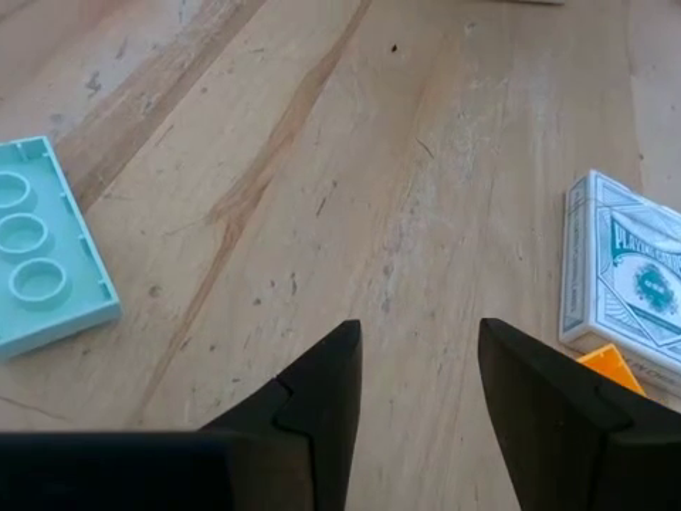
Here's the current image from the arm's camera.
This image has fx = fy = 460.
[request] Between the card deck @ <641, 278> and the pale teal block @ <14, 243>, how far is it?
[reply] approximately 22.7 centimetres
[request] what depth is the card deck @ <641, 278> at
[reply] approximately 18.6 centimetres
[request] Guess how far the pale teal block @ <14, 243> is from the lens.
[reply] approximately 13.5 centimetres
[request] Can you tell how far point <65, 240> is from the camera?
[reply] approximately 13.9 centimetres
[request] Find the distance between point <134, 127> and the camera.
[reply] approximately 17.9 centimetres
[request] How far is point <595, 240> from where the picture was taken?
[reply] approximately 19.0 centimetres
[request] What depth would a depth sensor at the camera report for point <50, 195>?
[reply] approximately 14.4 centimetres
